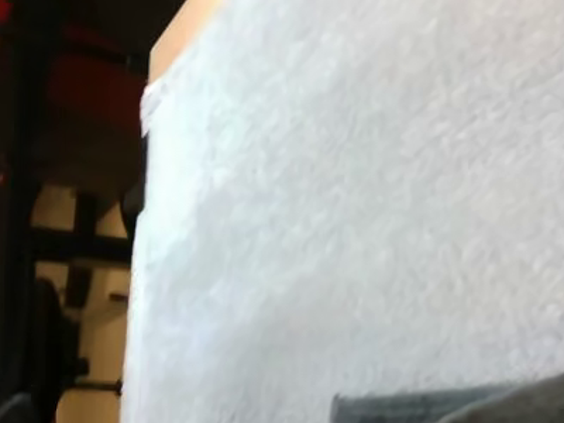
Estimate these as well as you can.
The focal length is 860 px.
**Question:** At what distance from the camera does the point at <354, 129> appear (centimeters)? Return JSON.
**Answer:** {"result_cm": 39.8}

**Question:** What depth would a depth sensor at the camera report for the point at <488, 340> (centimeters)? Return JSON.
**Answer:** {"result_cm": 29.0}

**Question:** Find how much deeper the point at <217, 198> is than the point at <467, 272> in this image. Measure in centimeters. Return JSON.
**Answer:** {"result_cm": 23.5}

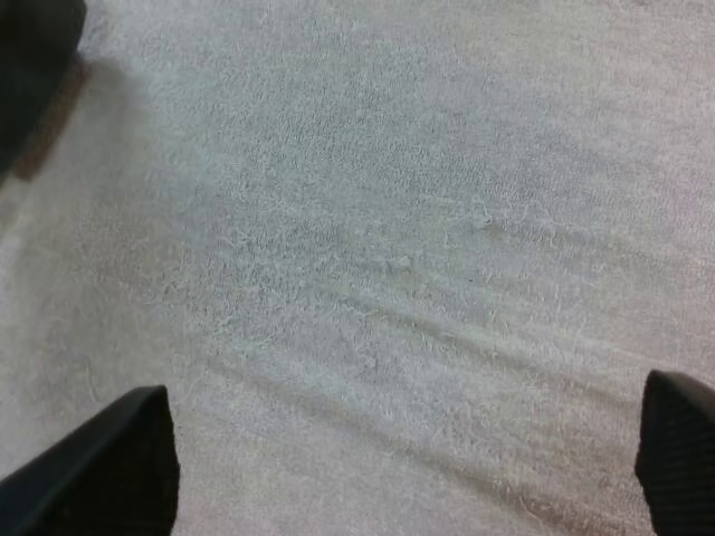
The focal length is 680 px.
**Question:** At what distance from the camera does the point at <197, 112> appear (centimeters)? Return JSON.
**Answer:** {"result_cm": 52.0}

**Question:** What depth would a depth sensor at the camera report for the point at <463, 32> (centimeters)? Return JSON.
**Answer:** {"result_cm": 49.3}

